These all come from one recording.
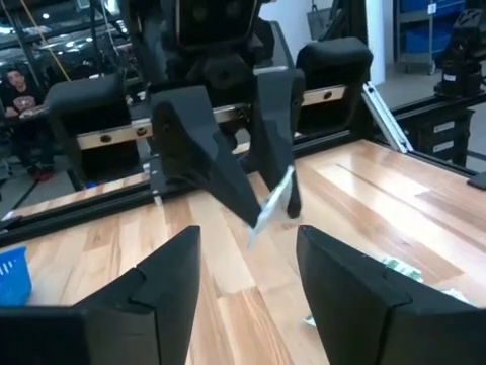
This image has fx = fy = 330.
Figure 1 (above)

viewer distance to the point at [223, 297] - 33.3 cm
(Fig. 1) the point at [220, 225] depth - 46.6 cm
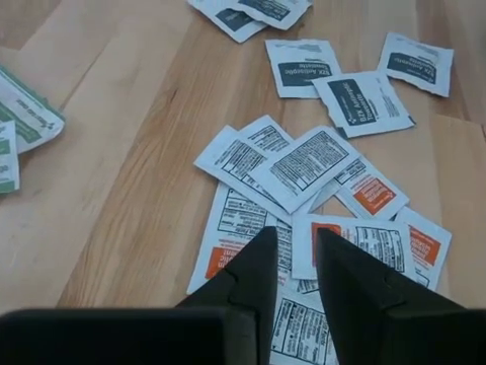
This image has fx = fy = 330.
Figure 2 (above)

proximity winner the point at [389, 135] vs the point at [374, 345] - the point at [374, 345]
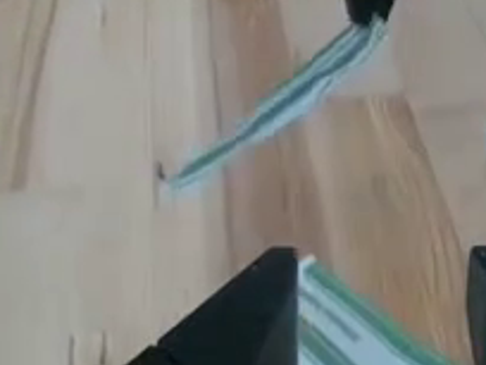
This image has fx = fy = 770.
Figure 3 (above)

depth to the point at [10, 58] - 36.4 cm
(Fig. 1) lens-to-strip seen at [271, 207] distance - 14.4 cm
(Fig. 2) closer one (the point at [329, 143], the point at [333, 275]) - the point at [333, 275]
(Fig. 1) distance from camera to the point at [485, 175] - 43.5 cm
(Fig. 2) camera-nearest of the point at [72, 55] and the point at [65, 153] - the point at [65, 153]
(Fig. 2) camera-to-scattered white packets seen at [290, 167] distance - 17.7 cm
